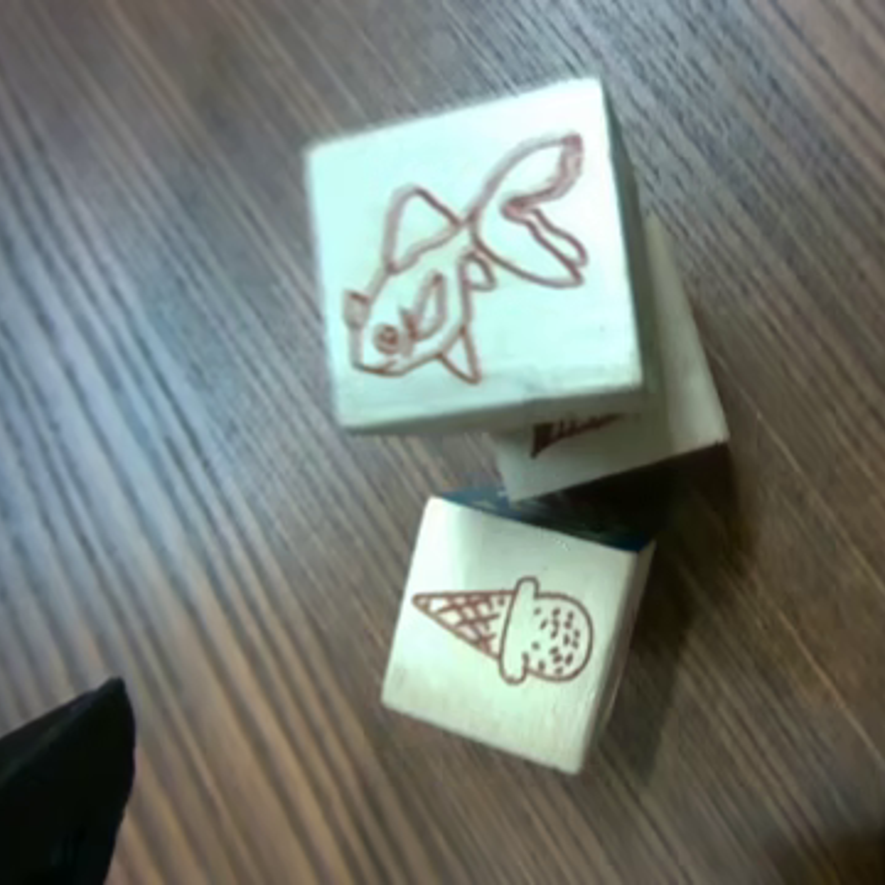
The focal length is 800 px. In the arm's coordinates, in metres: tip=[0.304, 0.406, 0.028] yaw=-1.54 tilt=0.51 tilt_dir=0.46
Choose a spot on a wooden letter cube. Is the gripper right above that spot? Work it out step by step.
Wooden letter cube: at (566, 453)
Spot straight below the gripper: (529, 710)
Error right in the image ≈ 0.006 m
Error up in the image ≈ 0.033 m
Image right, in the arm's axes = (cos(yaw), sin(yaw)) = (cos(-1.54), sin(-1.54)) = (0.031, -1.000)
Image up, in the arm's axes = (-sin(yaw), cos(yaw)) = (1.000, 0.031)
Move = error right × image right + error up × image up = 0.006 × (0.031, -1.000) + 0.033 × (1.000, 0.031) = (0.033, -0.005) m
Target = tip + move = (0.304, 0.406) + (0.033, -0.005) = (0.337, 0.401) m
Length of the move = √(0.033² + (-0.005)²) = 0.033 m
Lined up (within 0.02 m)? 0.033 ≥ 0.02, so no
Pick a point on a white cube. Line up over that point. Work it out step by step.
White cube: at (524, 591)
Spot straight below the gripper: (529, 710)
Error right in the image ≈ -0.001 m
Error up in the image ≈ 0.015 m
Image right, in the arm's axes = (cos(yaw), sin(yaw)) = (cos(-1.54), sin(-1.54)) = (0.031, -1.000)
Image up, in the arm's axes = (-sin(yaw), cos(yaw)) = (1.000, 0.031)
Move = error right × image right + error up × image up = -0.001 × (0.031, -1.000) + 0.015 × (1.000, 0.031) = (0.015, 0.001) m
Target = tip + move = (0.304, 0.406) + (0.015, 0.001) = (0.319, 0.407) m
Length of the move = √(0.015² + 0.001²) = 0.015 m
Lined up to begin with (within 0.02 m)? 0.015 < 0.02, so yes
